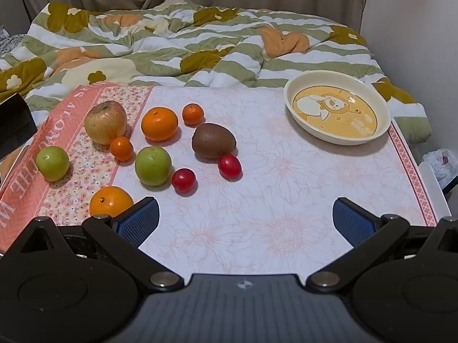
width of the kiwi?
about 63 millimetres
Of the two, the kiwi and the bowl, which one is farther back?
the bowl
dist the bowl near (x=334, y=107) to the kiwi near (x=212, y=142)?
about 249 millimetres
